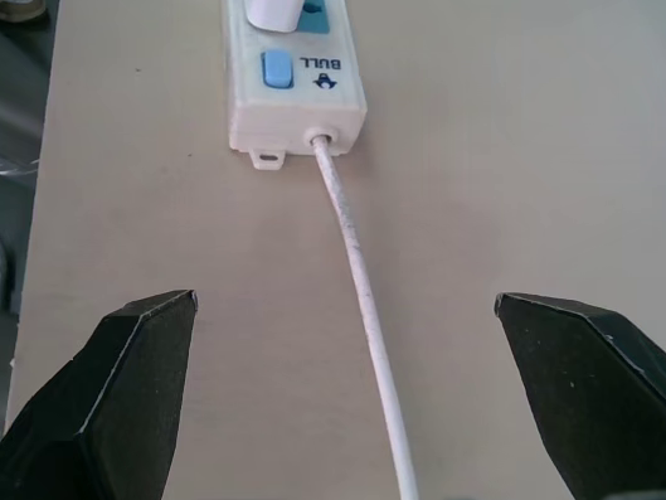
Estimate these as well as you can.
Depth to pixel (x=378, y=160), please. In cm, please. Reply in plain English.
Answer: Relative to the camera, pixel (x=378, y=160) sits at a depth of 25.4 cm.
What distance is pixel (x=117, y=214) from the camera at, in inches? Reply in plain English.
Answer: Pixel (x=117, y=214) has a depth from the camera of 8.1 in.
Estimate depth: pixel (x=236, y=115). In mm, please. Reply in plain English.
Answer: Pixel (x=236, y=115) is at a depth of 206 mm.
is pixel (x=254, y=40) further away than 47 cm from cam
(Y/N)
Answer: N
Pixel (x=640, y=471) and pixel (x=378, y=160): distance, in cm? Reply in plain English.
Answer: Pixel (x=640, y=471) and pixel (x=378, y=160) are 20.3 cm apart.
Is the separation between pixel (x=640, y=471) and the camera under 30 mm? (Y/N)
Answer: N
